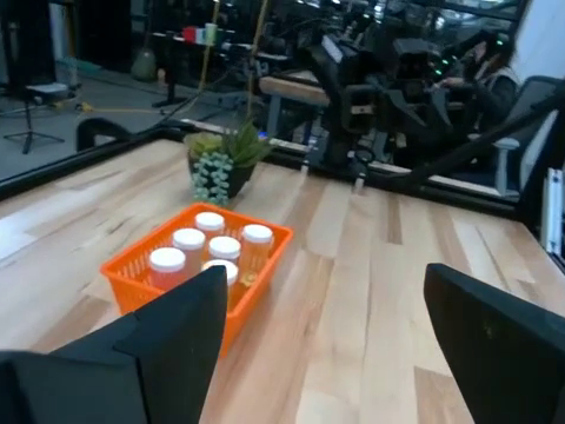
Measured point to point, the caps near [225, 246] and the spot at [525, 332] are 11.0 inches apart.
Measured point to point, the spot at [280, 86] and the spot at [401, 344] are 70.8 inches apart.
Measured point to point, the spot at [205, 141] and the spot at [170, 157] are 6.7 inches apart.
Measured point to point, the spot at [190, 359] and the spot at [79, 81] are 192.9 inches apart.
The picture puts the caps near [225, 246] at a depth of 12.9 inches.
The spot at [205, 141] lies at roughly 21.9 inches from the camera.
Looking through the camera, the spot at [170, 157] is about 27.5 inches away.
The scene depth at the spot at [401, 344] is 13.5 inches.
